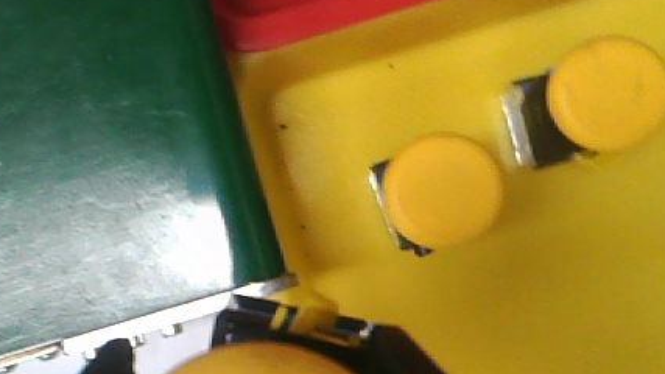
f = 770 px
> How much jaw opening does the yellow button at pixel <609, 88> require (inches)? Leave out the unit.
1.4
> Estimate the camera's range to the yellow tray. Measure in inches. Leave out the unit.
12.2
